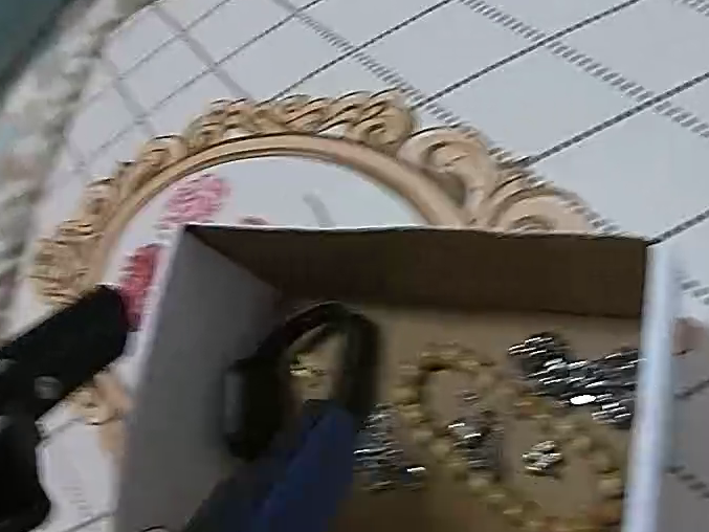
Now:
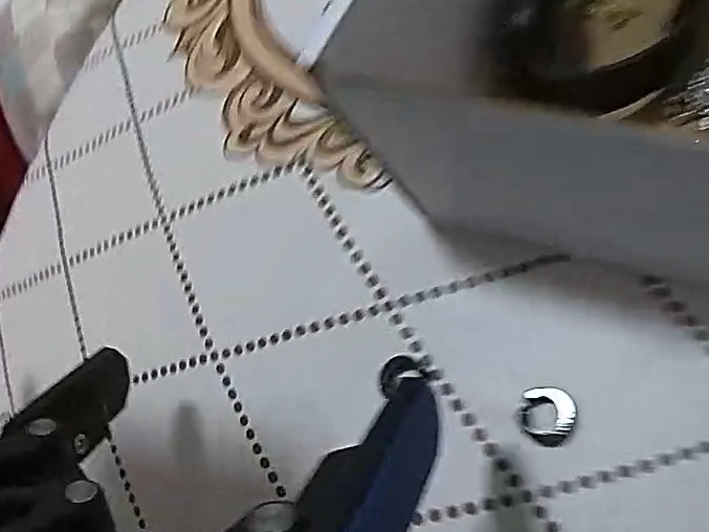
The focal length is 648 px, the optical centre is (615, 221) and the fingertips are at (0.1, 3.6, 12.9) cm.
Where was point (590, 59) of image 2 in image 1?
[292, 418]
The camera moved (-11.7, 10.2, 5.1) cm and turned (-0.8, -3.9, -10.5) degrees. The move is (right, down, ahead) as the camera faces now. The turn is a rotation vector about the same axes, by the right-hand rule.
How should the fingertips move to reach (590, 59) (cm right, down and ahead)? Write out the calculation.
Match in image 1: (292, 418)
Lens distortion: too large to triangulate
Depth by eye ~ 19.0 cm
Right of the camera ~ -0.8 cm
Down from the camera ~ -4.9 cm
Offset = (right, down, depth) - fingertips = (-0.8, -4.9, 19.0) - (0.1, 3.6, 12.9) = (-0.9, -8.5, 6.1) cm
Between the fingers? no
